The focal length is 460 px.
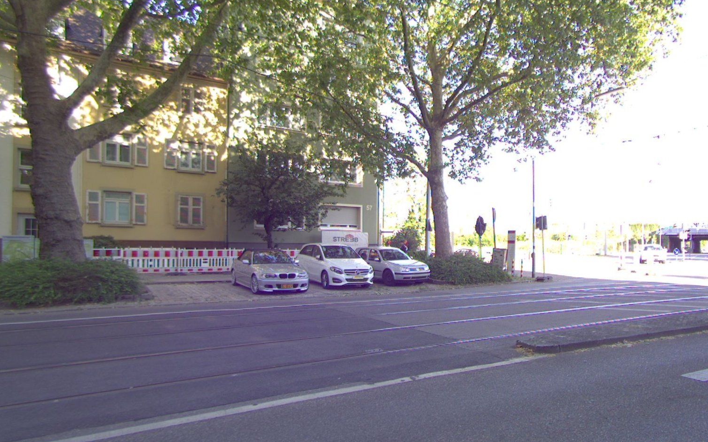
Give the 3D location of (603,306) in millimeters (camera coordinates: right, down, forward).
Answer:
(5746, 1882, 10119)

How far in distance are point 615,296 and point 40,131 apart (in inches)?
637

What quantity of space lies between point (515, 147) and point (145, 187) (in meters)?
19.7

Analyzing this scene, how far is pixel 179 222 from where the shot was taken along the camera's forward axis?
86.0 ft

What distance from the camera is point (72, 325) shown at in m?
8.12

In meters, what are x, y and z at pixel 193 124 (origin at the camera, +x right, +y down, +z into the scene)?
(-8.81, -5.08, 26.74)

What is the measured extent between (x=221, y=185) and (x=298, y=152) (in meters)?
5.11

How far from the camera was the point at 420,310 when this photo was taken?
9.55 m

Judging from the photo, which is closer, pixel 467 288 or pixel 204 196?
pixel 467 288

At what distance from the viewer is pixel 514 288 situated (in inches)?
580

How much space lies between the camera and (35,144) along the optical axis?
43.9 ft

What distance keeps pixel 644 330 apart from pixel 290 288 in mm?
10879

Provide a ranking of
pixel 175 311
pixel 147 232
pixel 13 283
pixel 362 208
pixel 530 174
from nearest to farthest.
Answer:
1. pixel 175 311
2. pixel 13 283
3. pixel 530 174
4. pixel 147 232
5. pixel 362 208

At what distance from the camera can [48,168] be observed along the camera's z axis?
44.0ft

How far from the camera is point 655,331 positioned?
23.1 feet

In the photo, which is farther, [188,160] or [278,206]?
[188,160]

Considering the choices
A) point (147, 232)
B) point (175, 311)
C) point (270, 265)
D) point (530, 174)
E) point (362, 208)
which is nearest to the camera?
point (175, 311)

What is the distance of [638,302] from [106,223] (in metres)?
23.9

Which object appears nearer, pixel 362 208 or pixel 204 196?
pixel 204 196

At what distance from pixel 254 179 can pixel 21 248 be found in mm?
13688

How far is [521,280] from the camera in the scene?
1838 cm

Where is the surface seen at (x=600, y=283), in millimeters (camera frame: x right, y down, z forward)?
(9004, 2187, 16136)

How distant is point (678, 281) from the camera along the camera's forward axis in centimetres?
1702
